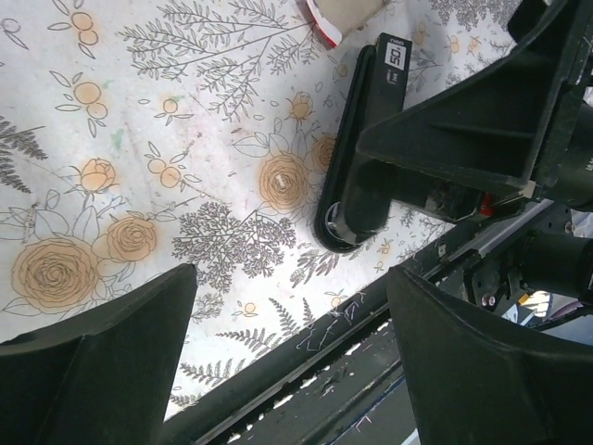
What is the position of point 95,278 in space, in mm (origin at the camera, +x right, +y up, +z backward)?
(-114, -29, -202)

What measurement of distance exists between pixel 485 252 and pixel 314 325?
209mm

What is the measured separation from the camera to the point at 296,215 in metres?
0.262

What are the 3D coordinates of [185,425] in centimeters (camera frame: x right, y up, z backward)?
(-7.5, -13.1, -23.6)

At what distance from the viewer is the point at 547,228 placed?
0.415 metres

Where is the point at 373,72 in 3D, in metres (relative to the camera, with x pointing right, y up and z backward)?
(0.052, 0.107, -0.248)

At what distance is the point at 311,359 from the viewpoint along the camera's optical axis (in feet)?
0.965

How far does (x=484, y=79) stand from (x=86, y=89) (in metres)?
0.205

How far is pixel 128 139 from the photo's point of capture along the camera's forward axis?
0.204 meters

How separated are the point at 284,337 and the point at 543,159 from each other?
0.197 metres

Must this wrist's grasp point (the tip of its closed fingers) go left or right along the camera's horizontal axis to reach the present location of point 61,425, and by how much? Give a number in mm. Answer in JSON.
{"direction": "left", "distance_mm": 42}

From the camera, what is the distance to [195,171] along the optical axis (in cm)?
22.4

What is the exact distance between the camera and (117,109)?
0.655 ft

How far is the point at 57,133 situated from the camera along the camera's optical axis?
0.614 feet

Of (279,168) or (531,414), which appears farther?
(279,168)

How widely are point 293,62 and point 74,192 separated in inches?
6.39

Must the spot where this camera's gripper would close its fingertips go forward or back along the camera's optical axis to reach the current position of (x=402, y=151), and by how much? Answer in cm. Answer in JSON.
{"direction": "forward", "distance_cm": 3.4}

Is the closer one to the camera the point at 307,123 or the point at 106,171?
the point at 106,171

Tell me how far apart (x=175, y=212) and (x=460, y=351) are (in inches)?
7.14

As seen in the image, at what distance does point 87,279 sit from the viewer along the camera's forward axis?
200mm

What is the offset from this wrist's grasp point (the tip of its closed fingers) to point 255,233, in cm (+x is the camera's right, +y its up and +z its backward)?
(-2.6, 1.5, -9.9)

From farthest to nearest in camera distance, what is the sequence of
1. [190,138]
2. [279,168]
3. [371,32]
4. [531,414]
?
[371,32], [279,168], [190,138], [531,414]

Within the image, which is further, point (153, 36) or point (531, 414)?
point (153, 36)

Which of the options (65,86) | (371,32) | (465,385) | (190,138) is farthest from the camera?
(371,32)

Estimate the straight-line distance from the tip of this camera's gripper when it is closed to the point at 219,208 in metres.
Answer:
0.102

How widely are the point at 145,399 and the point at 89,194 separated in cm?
13.6

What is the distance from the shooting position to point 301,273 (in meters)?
0.269
